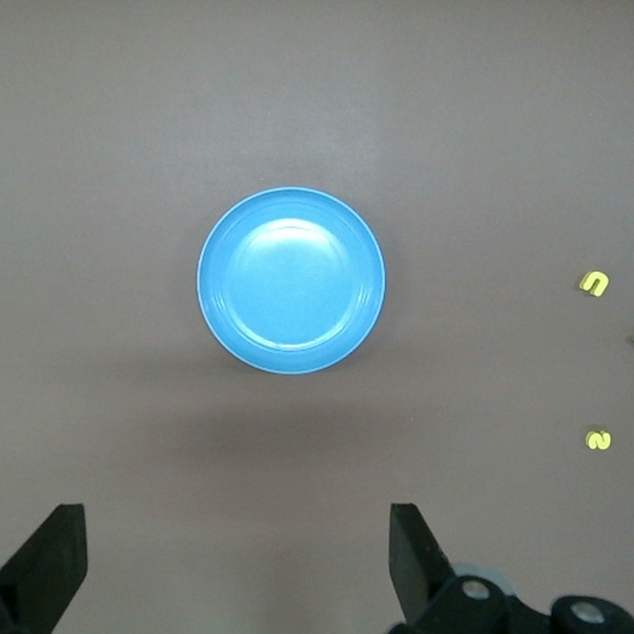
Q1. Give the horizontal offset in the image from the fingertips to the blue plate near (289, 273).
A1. 0.029 m right

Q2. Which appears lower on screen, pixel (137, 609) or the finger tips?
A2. pixel (137, 609)

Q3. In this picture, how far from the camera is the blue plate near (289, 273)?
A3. 0.561 m

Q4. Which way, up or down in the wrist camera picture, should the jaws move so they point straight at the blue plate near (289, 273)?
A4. up

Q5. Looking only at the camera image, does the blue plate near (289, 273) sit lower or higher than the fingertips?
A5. higher

